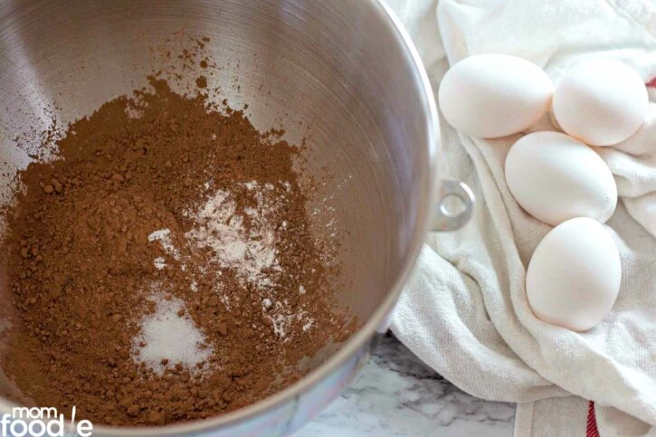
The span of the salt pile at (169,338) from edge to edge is 3.5 centimeters.
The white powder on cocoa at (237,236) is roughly 3.9 centimeters across.
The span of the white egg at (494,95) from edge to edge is 4.3 centimeters.
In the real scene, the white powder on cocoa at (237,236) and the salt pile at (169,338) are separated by 6.6 centimeters, point to point.
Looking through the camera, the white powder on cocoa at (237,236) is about 54.6 centimeters away.
